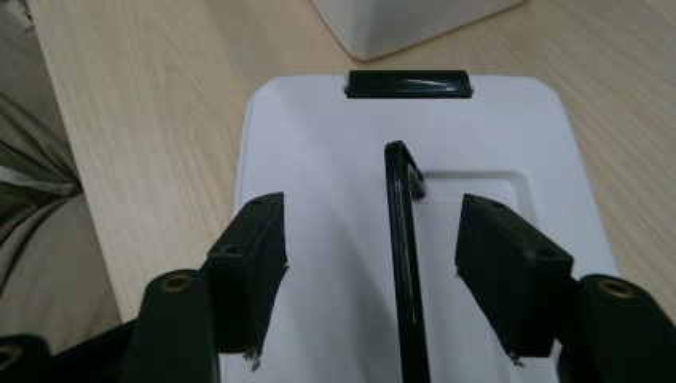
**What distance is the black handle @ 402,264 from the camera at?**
4.9 in

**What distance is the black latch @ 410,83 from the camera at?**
7.6 in

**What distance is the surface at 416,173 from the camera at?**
6.5 in

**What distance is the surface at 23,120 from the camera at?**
12.6 in

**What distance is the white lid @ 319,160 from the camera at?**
7.0 in

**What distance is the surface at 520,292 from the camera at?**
2.9 in

